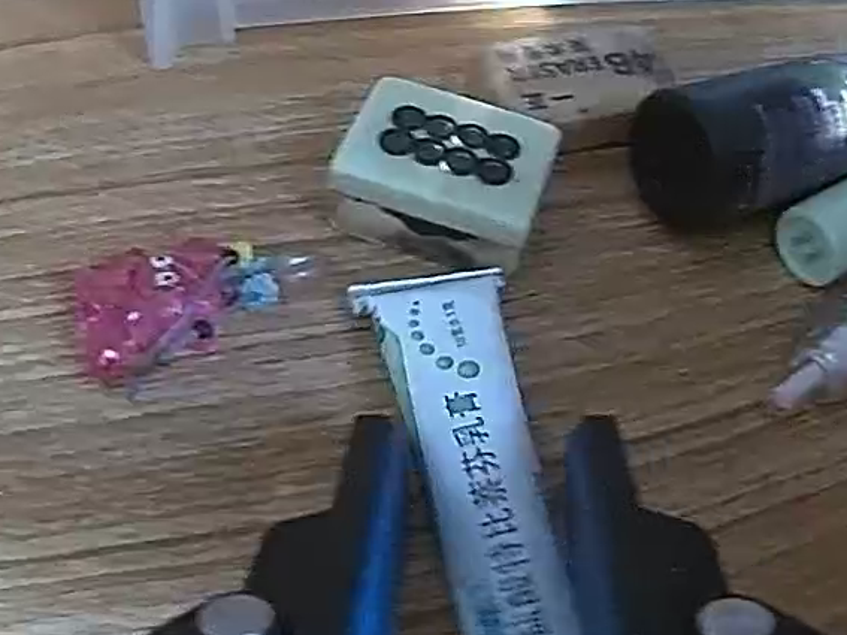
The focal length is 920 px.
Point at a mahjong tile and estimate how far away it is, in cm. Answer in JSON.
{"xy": [447, 156], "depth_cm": 14.7}
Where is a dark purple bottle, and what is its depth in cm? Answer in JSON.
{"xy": [790, 133], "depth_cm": 15.0}
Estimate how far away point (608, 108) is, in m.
0.169
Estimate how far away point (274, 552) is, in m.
0.092
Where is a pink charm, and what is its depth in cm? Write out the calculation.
Location: (163, 305)
Endpoints: (162, 249), (207, 349)
Apparent span = √((207 − 162)² + (349 − 249)²) = 110 px
Actual span ≈ 1.7 cm
Distance from the camera = focal length × actual span / apparent span = 920 × 1.7 / 110 = 14.2 cm
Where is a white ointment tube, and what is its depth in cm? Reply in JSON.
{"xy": [484, 507], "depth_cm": 11.9}
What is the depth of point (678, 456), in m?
0.136
